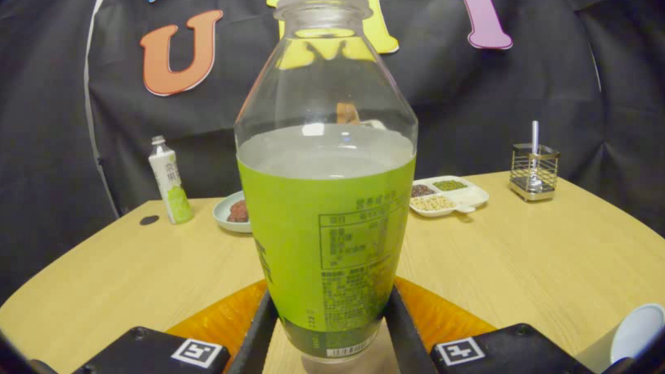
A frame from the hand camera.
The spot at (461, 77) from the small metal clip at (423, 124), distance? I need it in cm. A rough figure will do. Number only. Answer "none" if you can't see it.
none
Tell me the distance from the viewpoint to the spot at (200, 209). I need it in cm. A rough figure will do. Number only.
57
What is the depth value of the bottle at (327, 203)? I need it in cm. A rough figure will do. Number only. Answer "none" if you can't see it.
8
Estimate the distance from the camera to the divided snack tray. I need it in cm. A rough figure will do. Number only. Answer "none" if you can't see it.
46
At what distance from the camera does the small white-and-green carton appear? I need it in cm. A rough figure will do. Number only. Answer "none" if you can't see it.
47
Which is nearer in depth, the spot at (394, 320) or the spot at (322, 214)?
spot at (322, 214)
